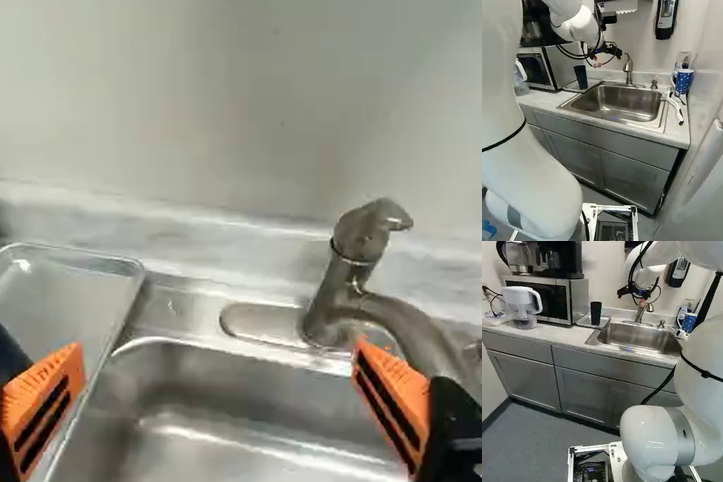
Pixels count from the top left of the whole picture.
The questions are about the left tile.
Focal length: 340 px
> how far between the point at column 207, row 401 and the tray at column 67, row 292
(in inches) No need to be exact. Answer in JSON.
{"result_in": 11}
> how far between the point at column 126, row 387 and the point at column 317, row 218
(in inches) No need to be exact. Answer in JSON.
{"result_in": 14}
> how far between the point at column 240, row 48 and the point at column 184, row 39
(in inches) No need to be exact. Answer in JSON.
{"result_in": 2}
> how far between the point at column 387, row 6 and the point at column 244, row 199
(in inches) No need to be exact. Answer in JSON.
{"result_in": 9}
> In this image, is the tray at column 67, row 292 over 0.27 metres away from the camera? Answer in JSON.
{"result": true}
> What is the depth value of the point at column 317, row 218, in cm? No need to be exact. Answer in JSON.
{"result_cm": 45}
